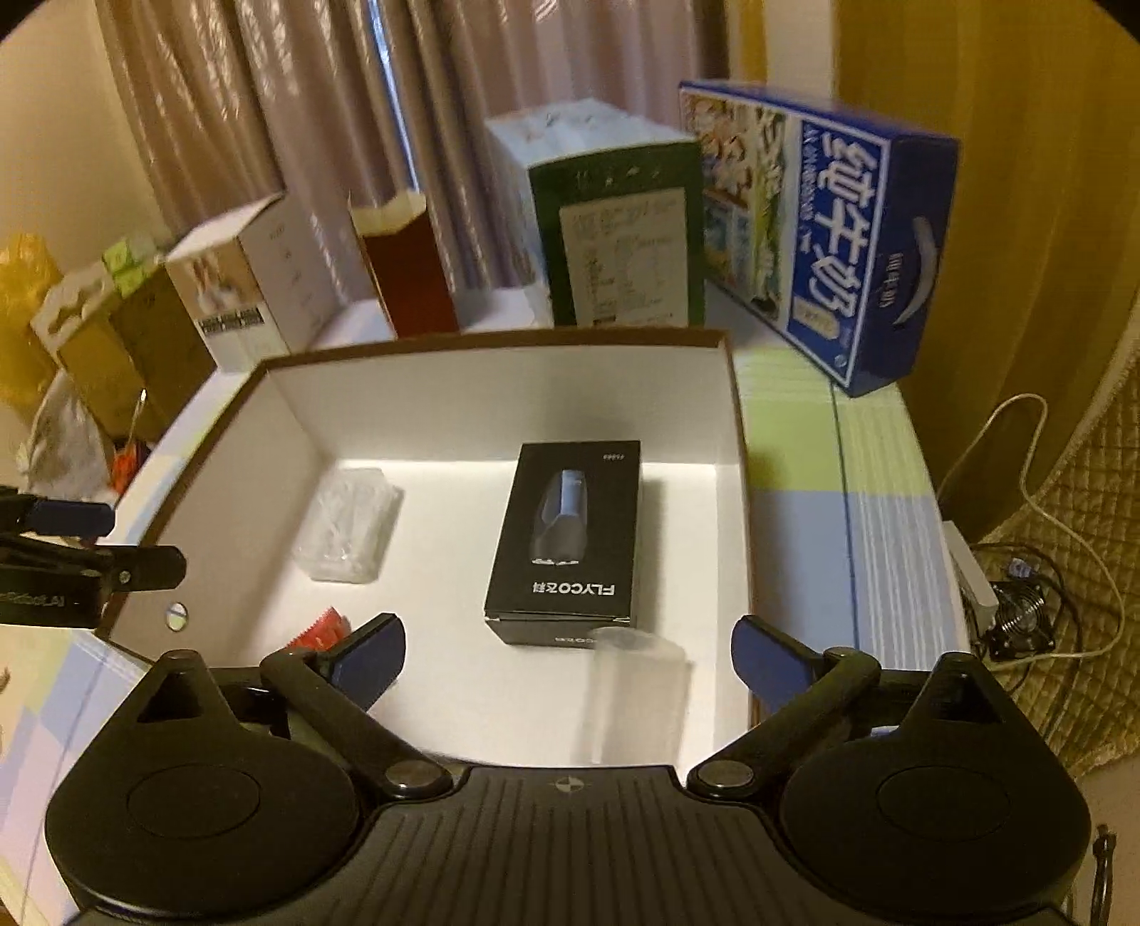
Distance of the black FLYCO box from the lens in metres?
0.287 m.
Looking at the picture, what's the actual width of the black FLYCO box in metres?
0.078 m.
